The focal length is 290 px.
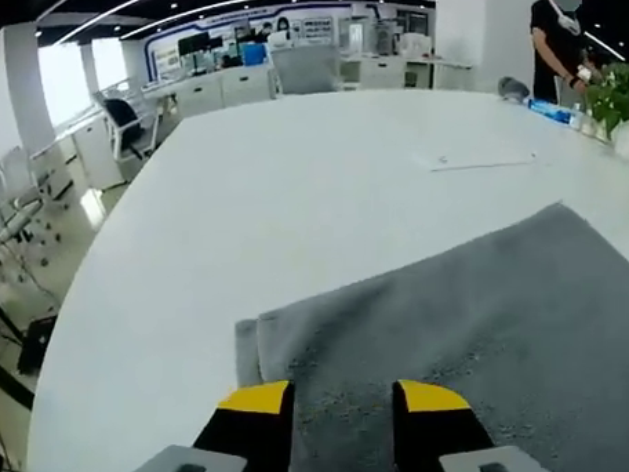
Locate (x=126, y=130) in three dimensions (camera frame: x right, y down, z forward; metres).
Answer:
(-1.503, -0.826, 1.831)

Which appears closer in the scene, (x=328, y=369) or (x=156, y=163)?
(x=328, y=369)

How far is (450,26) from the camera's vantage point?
2385 mm

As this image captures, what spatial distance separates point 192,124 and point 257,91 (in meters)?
1.89

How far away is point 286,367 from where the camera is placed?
158 mm

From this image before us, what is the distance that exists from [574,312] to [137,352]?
0.33 metres

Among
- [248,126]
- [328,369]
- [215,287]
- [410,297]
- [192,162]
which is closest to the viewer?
[328,369]

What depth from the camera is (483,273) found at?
19.7 cm

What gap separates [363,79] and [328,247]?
2.60 meters

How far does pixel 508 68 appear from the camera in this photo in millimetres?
1871

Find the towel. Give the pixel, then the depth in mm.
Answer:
(502, 330), 154 mm

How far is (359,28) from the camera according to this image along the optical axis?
9.246 ft

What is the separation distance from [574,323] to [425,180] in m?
0.23

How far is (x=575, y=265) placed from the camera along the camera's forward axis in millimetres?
185

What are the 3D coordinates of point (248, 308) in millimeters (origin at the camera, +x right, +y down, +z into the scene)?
(-48, 51, 202)

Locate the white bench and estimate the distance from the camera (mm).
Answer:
(269, 178), 355 mm

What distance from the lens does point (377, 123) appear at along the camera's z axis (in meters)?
0.50

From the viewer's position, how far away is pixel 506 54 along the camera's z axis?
6.011 ft

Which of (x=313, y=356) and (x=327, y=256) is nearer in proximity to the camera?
(x=313, y=356)
